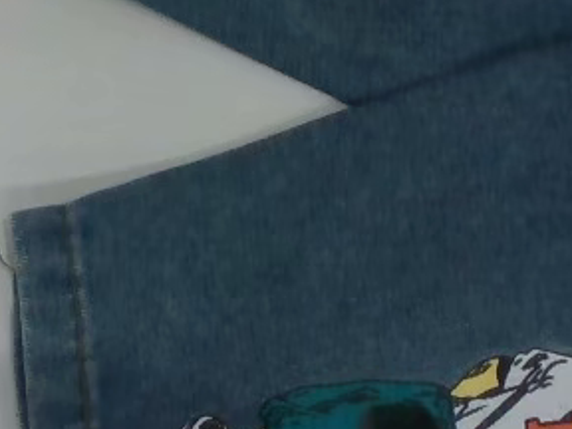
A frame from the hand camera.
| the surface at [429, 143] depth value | 36.7 centimetres |
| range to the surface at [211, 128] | 35.8 centimetres |
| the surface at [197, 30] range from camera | 36.2 centimetres |
